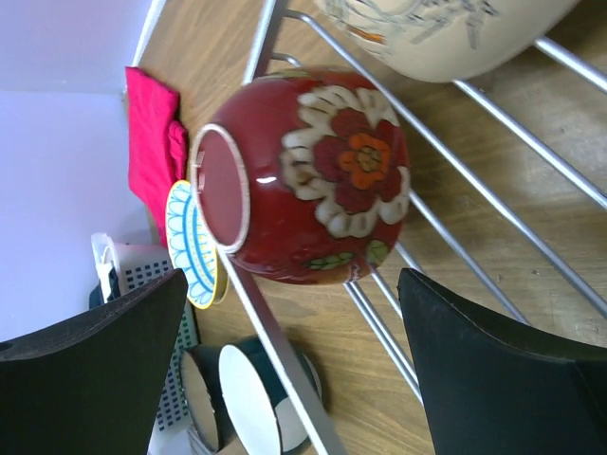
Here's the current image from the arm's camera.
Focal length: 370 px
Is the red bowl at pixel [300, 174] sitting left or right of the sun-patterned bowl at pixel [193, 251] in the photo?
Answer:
right
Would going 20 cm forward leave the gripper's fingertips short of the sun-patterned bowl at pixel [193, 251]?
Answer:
no
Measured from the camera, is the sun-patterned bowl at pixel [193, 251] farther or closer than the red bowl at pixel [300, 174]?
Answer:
farther
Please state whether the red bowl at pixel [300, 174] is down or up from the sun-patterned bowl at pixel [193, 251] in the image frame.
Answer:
up
